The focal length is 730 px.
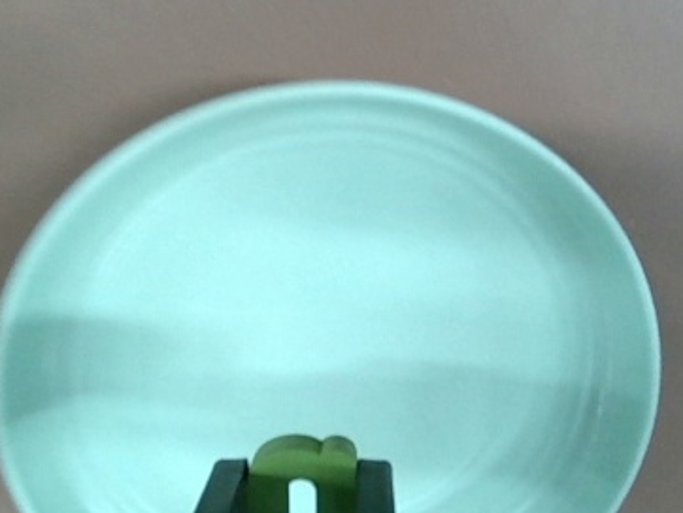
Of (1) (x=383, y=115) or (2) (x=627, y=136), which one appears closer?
(1) (x=383, y=115)

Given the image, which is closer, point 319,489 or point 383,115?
point 319,489

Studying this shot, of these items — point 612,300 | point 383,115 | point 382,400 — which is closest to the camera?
point 383,115

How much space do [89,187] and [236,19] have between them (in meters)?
0.062

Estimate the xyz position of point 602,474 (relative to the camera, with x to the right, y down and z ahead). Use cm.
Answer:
(8.5, 7.1, 23.7)

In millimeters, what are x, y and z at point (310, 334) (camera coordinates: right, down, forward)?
(-10, 25, 231)

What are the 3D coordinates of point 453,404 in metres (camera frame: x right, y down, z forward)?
(0.037, 0.049, 0.244)

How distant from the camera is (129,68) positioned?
20.5cm

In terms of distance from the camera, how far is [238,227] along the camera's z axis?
0.708ft

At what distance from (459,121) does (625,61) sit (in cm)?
6.1

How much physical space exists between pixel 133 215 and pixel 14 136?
42 mm

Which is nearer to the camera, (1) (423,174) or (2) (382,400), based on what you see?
(1) (423,174)

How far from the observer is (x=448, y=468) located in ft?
0.830

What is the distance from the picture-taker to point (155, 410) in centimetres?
23.5

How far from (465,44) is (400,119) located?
0.109 ft

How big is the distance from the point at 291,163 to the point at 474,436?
0.114 meters

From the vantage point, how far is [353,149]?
207 mm

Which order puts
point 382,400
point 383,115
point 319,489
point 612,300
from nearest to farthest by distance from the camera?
point 319,489 → point 383,115 → point 612,300 → point 382,400

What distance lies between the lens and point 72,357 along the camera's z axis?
222 millimetres

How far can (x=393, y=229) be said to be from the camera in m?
0.220

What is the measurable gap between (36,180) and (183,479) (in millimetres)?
108

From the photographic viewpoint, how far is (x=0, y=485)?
0.249 meters

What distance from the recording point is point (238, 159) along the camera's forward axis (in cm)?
20.5
